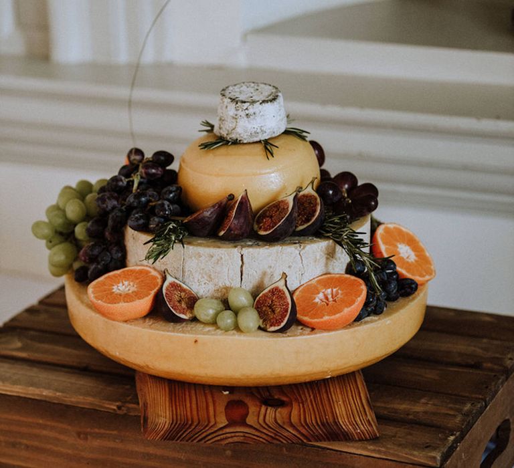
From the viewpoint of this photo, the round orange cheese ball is 41 inches away.
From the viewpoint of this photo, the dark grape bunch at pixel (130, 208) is 43 inches away.
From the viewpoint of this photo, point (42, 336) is 47 inches away.
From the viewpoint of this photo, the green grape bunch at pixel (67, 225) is 46 inches away.
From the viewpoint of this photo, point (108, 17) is 59 inches away.
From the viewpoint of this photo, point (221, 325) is 40 inches away.
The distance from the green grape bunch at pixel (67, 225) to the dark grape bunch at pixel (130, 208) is 4 inches.
